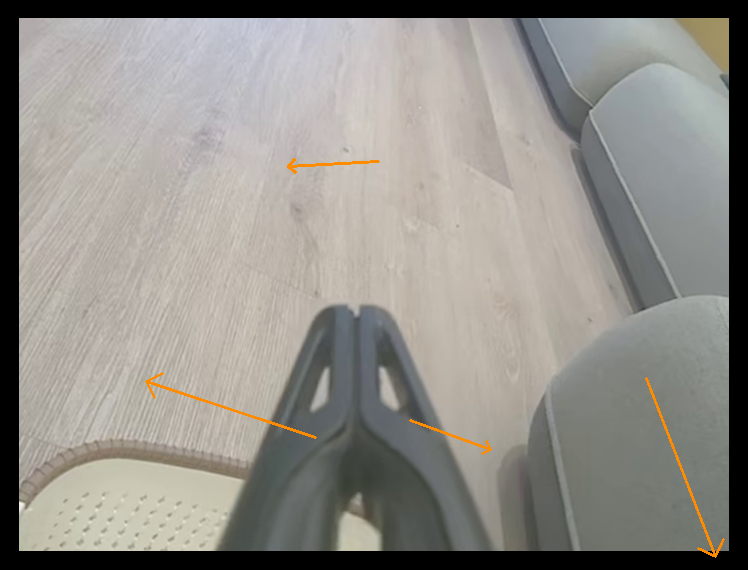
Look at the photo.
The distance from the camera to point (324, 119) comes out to 119 centimetres.
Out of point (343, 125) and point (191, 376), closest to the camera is point (191, 376).
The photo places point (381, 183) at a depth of 115 centimetres.
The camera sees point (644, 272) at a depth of 139 centimetres.
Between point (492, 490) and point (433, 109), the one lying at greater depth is point (433, 109).
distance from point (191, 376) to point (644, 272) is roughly 105 centimetres
